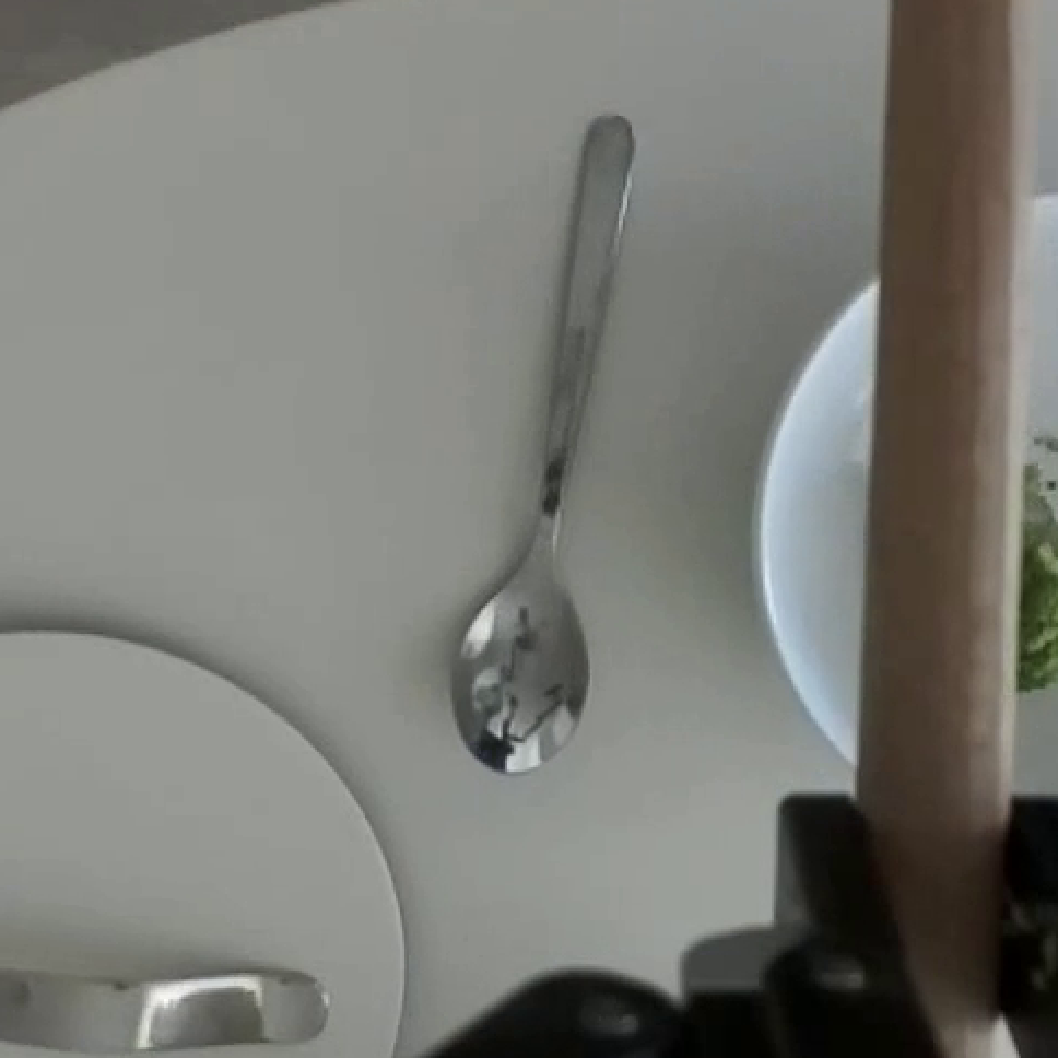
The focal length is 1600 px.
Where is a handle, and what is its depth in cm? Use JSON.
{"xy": [613, 145], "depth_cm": 44.8}
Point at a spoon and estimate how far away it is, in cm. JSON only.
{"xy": [525, 654], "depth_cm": 46.6}
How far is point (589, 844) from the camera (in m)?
0.493
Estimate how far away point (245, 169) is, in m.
0.443
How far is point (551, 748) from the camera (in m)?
0.469
